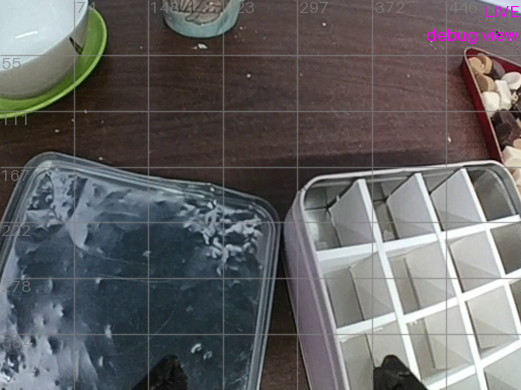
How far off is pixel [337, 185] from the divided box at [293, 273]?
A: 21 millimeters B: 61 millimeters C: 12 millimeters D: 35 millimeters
B
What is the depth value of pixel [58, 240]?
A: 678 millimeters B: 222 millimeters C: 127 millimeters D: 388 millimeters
B
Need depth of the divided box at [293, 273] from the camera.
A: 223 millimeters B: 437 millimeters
A
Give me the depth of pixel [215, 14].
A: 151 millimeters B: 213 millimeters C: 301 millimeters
C
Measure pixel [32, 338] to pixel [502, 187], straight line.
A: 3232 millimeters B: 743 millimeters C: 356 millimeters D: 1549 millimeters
C
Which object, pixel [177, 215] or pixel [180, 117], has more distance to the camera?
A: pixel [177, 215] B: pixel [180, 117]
B
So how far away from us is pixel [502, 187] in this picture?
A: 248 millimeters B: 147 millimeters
A
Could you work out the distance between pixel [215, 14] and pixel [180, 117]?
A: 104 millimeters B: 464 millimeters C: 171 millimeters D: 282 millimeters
A
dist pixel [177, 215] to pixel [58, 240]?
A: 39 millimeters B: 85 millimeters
B
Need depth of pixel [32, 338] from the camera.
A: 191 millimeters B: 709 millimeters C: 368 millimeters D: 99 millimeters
A
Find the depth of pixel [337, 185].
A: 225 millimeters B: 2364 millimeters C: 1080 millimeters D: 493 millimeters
A
